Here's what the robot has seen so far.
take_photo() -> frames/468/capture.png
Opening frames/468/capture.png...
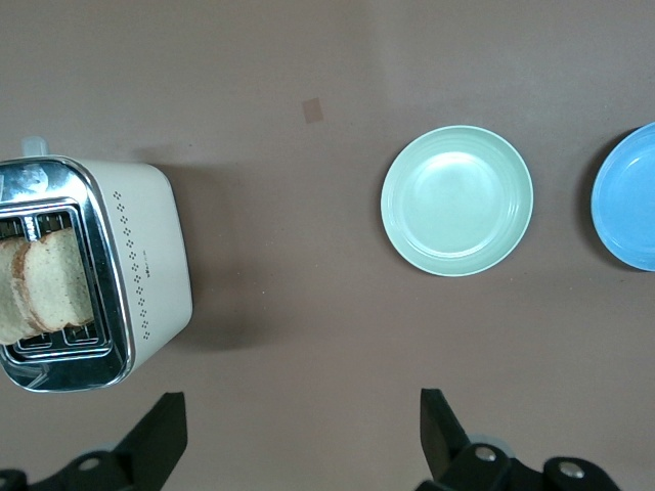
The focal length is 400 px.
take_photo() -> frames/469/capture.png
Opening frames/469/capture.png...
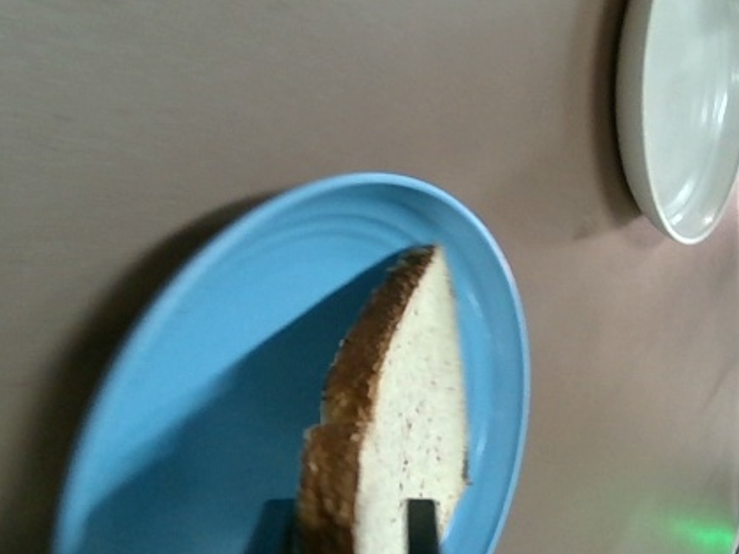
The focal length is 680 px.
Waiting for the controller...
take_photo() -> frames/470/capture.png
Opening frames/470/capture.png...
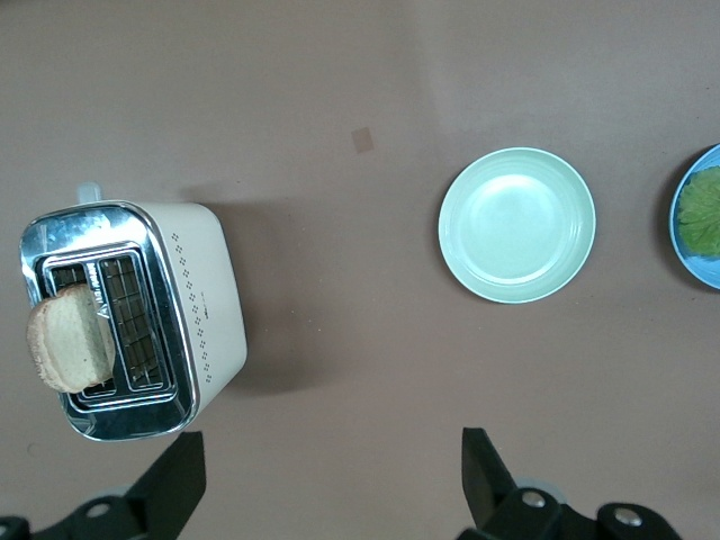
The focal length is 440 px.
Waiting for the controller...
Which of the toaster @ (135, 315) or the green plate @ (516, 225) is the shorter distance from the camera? the toaster
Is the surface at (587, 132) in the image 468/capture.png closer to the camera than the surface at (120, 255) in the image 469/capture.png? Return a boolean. false
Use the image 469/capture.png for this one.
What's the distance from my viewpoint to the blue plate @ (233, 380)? 20.5cm
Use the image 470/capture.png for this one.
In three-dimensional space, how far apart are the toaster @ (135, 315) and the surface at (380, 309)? 30.4cm
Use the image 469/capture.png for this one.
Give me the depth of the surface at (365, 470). 15.4cm
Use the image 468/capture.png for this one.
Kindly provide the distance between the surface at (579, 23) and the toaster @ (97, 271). 63.9cm
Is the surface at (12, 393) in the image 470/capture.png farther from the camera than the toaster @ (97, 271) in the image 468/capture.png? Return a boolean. true
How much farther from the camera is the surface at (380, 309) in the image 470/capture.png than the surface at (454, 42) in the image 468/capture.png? 9.6cm
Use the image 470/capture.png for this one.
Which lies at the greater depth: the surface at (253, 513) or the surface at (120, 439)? the surface at (253, 513)
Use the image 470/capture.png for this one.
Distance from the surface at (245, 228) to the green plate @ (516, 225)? 36.4cm
